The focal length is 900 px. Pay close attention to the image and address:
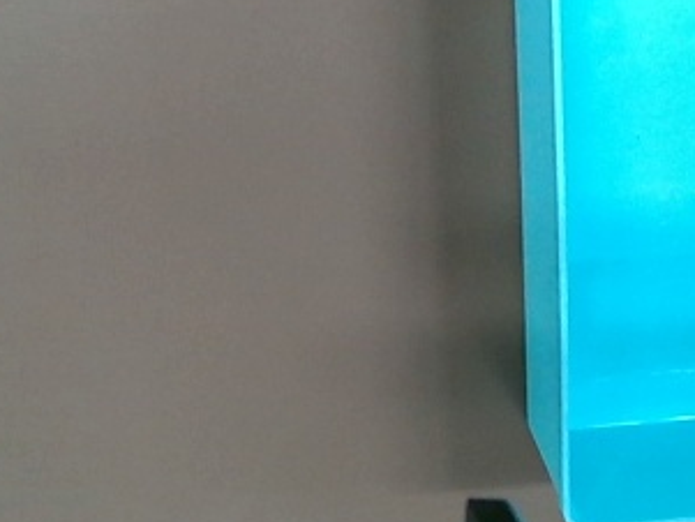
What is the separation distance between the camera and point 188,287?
22.03 inches

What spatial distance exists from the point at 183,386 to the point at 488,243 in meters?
0.21

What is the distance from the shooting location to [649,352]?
1.952ft

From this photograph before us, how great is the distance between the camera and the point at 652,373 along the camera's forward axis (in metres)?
0.60

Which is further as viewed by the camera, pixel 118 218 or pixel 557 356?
pixel 118 218

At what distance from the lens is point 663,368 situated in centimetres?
59.8

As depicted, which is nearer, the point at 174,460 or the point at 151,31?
the point at 151,31

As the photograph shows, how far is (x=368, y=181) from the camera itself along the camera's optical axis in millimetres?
553

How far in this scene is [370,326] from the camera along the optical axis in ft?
1.89

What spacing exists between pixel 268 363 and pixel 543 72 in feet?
0.81

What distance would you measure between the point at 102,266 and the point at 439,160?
220mm

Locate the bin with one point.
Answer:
(541, 211)

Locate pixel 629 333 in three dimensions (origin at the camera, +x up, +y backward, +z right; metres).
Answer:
(-0.045, -0.591, 0.178)

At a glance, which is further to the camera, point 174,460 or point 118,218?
point 174,460

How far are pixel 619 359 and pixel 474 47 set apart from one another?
221 mm

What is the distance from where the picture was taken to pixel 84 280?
55.2 cm

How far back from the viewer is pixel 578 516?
498 millimetres

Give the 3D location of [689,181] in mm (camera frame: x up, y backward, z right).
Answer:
(50, -569, 210)
